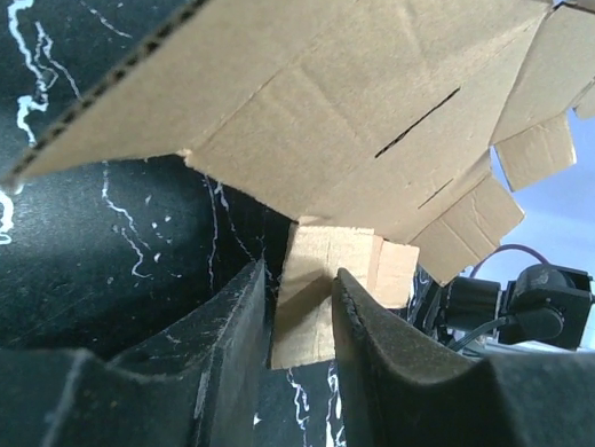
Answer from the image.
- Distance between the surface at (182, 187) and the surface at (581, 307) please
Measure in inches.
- ~17.4 in
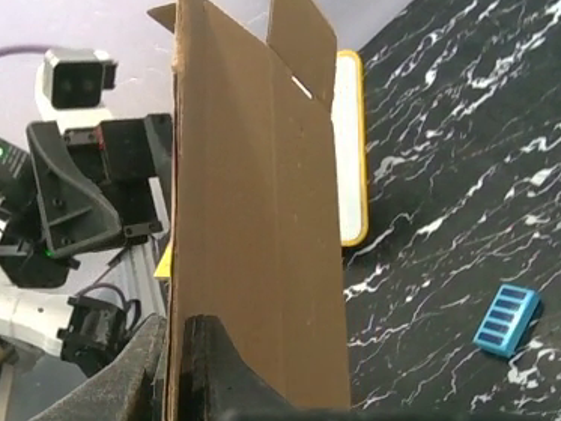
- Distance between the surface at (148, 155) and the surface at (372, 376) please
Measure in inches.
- ~11.6 in
